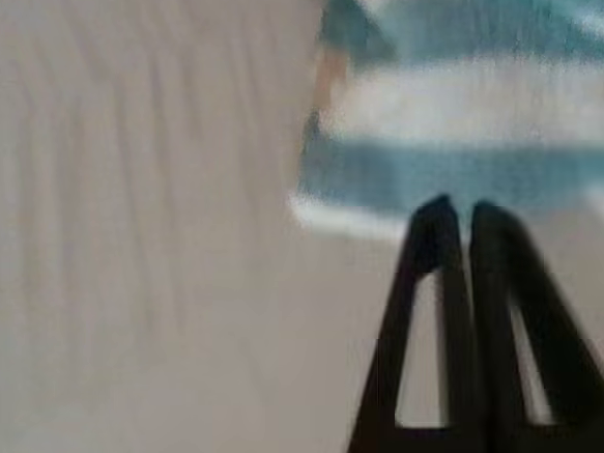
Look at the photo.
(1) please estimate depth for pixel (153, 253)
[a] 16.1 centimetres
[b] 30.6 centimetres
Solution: b
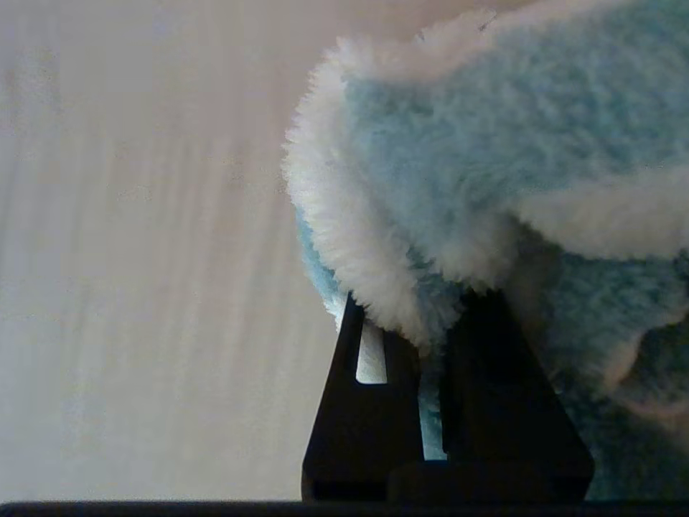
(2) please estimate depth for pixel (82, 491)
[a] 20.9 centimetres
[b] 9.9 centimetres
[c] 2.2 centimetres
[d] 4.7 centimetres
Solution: a
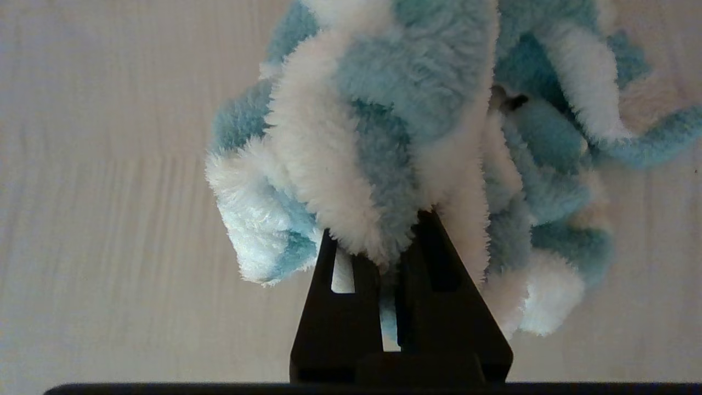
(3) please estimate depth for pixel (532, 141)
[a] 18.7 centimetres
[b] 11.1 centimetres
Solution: a
